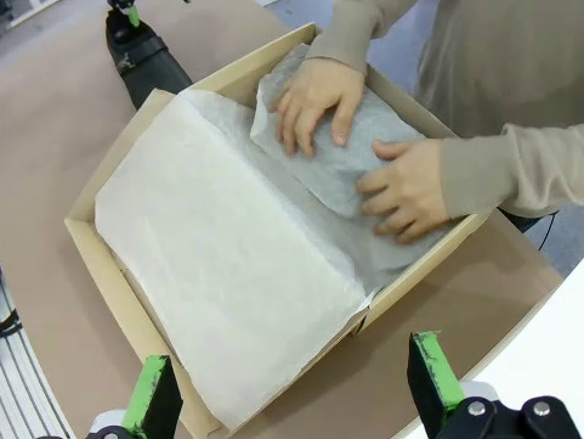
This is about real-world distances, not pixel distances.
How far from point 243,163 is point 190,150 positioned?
0.073m

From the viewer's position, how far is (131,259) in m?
0.503

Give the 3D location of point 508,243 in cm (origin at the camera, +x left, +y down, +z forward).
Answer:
(-27.5, 3.2, 51.2)

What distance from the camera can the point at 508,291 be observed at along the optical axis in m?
0.484

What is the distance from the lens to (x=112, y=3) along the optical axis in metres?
0.562

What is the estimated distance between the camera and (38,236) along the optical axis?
0.543m

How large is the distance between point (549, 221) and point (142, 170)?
1.489 meters

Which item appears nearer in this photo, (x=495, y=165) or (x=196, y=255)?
(x=495, y=165)

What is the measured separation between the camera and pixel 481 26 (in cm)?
47.4

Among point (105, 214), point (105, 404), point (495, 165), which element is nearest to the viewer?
point (495, 165)

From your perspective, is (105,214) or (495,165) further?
(105,214)

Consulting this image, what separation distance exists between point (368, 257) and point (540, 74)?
11.92 inches

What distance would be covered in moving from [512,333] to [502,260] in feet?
0.402

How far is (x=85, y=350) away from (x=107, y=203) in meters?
0.183

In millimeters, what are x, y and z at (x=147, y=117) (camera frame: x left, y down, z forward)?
(171, -120, 491)

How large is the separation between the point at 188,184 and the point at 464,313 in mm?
344

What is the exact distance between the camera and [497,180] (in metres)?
0.386

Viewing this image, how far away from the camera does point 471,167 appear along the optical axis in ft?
1.284

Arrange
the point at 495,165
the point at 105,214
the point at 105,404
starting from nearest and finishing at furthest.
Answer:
the point at 495,165, the point at 105,404, the point at 105,214

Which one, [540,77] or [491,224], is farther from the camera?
[491,224]

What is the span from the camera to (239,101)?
1.834 feet

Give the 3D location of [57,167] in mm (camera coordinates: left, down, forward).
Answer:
(356, -77, 598)

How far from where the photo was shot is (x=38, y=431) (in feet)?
1.748
